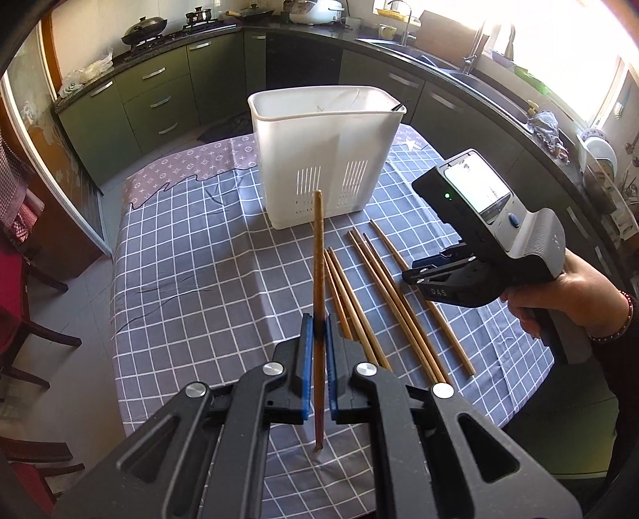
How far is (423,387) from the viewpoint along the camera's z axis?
0.736 feet

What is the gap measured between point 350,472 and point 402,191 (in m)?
0.382

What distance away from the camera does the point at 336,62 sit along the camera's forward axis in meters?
0.823

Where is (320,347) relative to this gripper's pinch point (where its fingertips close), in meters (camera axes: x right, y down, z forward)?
(0.002, 0.008, -0.012)

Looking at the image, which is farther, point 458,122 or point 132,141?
point 132,141

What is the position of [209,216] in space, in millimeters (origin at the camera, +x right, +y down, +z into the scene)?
(-146, -61, 307)

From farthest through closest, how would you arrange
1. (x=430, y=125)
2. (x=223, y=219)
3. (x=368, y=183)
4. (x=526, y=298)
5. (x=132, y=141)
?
(x=132, y=141) > (x=430, y=125) > (x=223, y=219) > (x=368, y=183) > (x=526, y=298)

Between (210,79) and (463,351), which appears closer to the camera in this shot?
(463,351)

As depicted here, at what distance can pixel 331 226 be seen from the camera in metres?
0.313

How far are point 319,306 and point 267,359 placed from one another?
0.465 ft

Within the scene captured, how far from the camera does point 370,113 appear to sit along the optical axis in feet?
0.606

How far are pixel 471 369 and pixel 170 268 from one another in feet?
1.260

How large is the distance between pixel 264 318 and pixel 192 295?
0.294 feet

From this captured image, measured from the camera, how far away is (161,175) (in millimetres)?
343

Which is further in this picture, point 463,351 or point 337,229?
point 337,229

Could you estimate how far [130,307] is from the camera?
0.234 metres

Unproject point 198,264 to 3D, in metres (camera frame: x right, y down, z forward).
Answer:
(-0.143, 0.004, 0.272)

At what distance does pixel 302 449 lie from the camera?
0.612 ft

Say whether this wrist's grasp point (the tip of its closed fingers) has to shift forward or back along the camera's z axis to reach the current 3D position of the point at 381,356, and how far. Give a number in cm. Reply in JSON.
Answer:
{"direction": "forward", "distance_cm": 10.6}

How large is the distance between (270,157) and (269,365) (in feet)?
0.576

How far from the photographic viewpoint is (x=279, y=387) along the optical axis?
7.4 cm

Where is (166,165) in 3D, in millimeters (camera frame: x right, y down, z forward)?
(-270, -173, 355)

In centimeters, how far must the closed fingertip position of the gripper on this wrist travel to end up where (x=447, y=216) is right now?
11.7

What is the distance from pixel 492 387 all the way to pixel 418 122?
87.9cm

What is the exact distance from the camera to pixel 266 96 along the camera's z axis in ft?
0.636

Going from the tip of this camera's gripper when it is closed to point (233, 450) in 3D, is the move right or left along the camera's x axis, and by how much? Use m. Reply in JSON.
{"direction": "left", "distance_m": 0.020}

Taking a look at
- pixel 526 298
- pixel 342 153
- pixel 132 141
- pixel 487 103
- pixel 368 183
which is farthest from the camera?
pixel 132 141
